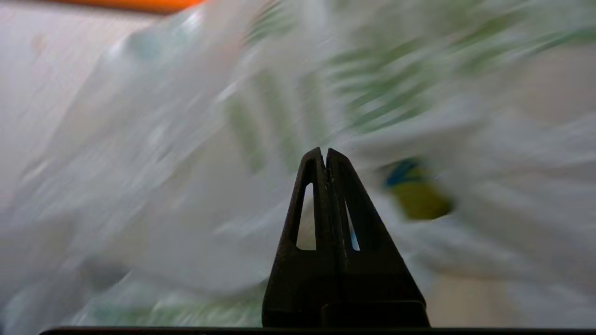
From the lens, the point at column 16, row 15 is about 13.0 in away.
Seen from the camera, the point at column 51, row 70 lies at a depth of 12.9 in.
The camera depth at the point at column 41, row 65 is 13.0 in.
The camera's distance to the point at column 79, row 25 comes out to 12.7 in.
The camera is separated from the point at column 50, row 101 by 13.0 in.
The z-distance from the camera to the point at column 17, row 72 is 13.1 in.
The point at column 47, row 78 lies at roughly 13.0 in from the camera.
